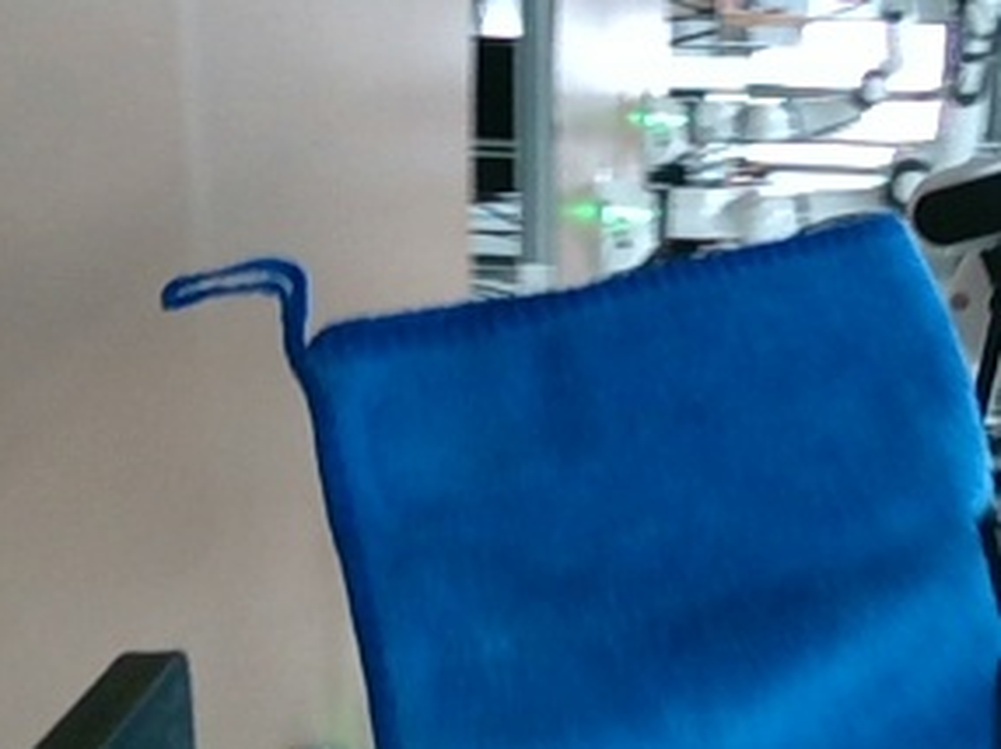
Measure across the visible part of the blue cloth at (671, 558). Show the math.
Physical size ≈ 11.1 cm
Edge pixels: (364, 666), (985, 448)
Apparent size = √((985 - 364)² + (666 - 448)²) = 658 px
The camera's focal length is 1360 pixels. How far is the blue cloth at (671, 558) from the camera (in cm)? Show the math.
Distance from the camera = focal length × physical size / apparent size = 1360 × 11.1 / 658 = 22.9 cm
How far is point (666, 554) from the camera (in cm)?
22.3
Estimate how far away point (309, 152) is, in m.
1.011
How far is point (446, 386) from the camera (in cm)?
22.0
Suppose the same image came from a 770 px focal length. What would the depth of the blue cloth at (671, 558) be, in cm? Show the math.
Distance from the camera = focal length × physical size / apparent size = 770 × 11.1 / 658 = 13.0 cm
